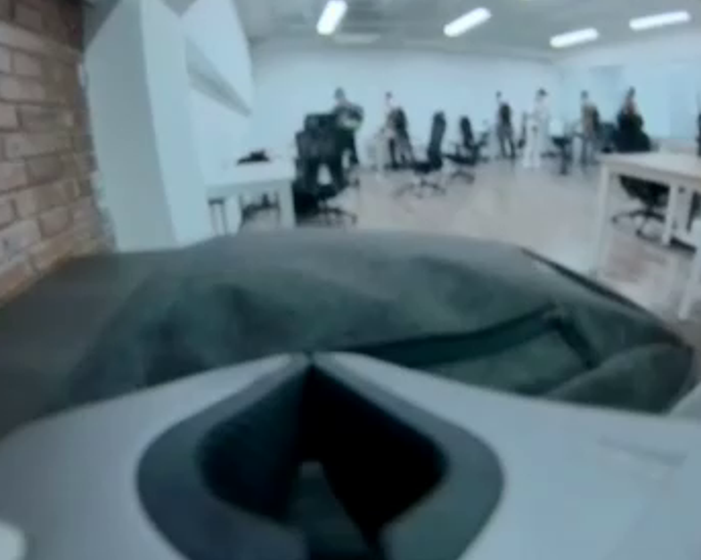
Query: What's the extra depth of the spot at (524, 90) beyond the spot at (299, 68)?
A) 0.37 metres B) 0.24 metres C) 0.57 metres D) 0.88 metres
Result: D
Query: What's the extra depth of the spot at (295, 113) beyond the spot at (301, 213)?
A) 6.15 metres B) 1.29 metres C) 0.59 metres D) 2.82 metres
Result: B
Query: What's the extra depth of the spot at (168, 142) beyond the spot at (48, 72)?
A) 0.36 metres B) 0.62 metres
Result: A
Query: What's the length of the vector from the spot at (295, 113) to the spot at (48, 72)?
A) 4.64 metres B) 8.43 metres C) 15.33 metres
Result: A
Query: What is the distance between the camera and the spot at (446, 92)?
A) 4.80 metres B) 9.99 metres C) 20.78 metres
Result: A
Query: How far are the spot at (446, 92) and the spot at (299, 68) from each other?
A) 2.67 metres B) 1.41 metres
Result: A
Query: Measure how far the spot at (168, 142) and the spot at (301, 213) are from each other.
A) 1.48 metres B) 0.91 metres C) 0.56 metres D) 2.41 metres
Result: D
